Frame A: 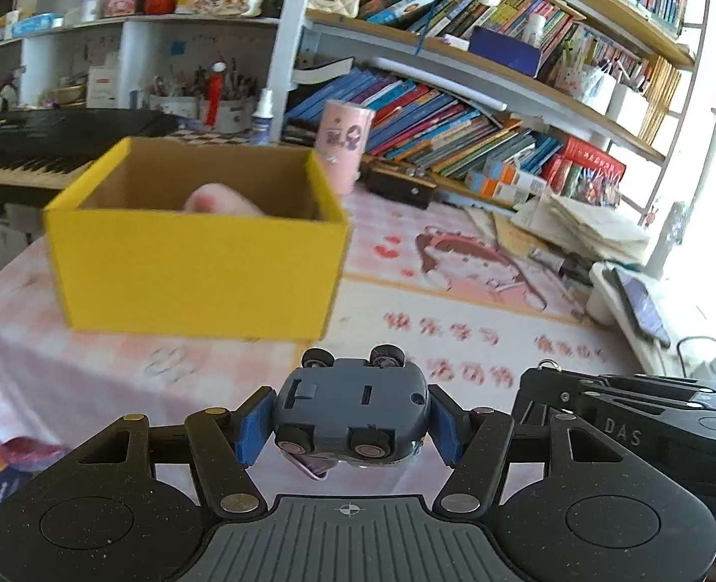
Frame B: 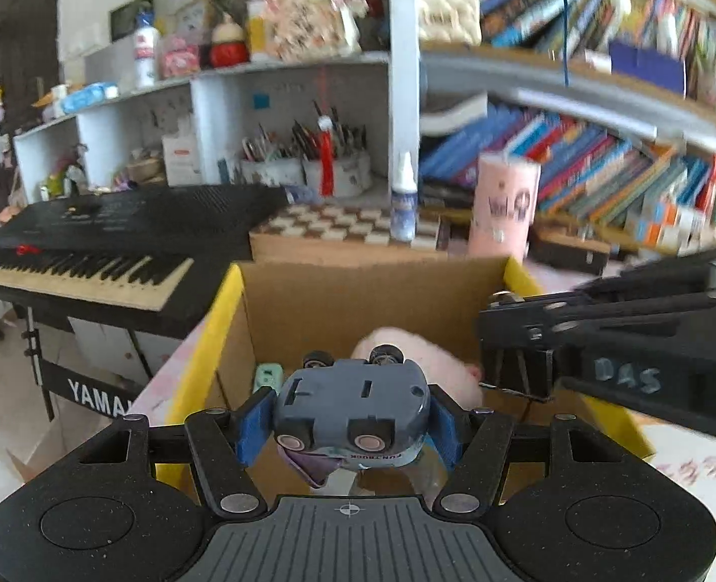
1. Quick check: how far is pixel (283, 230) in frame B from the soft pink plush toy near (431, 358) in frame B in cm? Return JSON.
{"value_cm": 33.8}
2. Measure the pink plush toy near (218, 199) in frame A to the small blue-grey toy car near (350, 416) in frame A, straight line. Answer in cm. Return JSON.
{"value_cm": 30.4}
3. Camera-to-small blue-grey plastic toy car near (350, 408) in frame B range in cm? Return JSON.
{"value_cm": 11.7}
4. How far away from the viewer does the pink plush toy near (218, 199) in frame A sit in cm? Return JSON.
{"value_cm": 35.3}
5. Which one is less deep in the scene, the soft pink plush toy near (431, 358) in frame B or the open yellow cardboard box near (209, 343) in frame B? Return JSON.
{"value": "open yellow cardboard box"}
